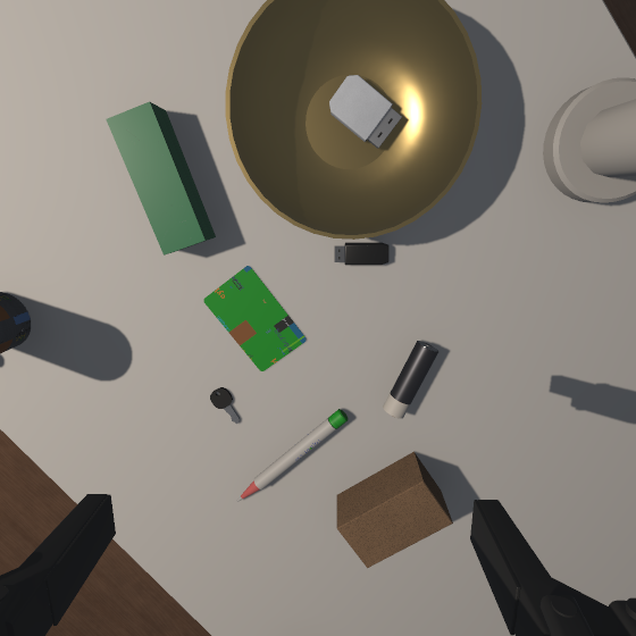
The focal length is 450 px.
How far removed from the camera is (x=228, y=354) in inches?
16.49

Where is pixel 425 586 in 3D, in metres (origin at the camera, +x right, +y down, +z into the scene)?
(0.113, 0.282, 0.475)

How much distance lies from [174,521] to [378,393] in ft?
0.826

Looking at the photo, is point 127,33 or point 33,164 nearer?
point 127,33

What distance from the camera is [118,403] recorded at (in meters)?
0.435

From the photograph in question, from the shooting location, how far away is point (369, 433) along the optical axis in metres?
0.433

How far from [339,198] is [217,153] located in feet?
0.354

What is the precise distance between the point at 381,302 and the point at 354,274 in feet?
0.113

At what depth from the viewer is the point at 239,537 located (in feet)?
1.537

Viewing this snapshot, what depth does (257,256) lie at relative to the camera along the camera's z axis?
39.5 centimetres

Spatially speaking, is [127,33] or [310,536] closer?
[127,33]

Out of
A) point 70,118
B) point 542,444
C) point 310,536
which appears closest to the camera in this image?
point 70,118

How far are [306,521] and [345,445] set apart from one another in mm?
96

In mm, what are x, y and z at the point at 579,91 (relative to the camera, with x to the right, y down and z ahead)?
(205, -177, 354)

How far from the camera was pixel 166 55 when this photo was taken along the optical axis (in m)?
0.358

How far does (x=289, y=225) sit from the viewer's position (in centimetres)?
38.7

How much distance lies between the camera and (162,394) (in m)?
0.431
